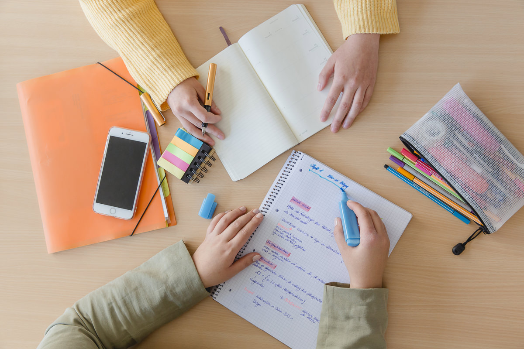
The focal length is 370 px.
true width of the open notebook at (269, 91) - 32 centimeters
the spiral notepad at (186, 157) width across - 8 centimeters
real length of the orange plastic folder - 31 centimeters
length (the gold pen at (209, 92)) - 12 centimeters
